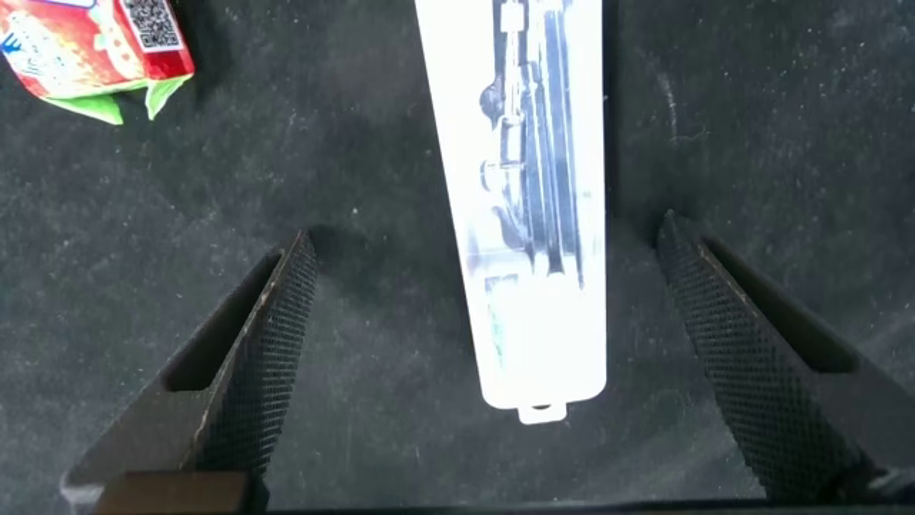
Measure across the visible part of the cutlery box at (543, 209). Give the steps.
Actual size ≈ 3.4 cm
Edge pixels: (452, 213), (605, 208)
Size in the image = √((605 - 452)² + (213 - 208)²) = 153 px
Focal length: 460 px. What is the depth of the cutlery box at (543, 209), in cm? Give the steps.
Depth = focal length · actual size / size in the image = 460 · 3.4 / 153 = 10.2 cm
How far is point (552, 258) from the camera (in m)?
0.108
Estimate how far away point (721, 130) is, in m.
0.106
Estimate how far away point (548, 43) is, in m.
0.090
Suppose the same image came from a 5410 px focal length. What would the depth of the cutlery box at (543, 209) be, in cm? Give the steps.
Depth = focal length · actual size / size in the image = 5410 · 3.4 / 153 = 120.2 cm
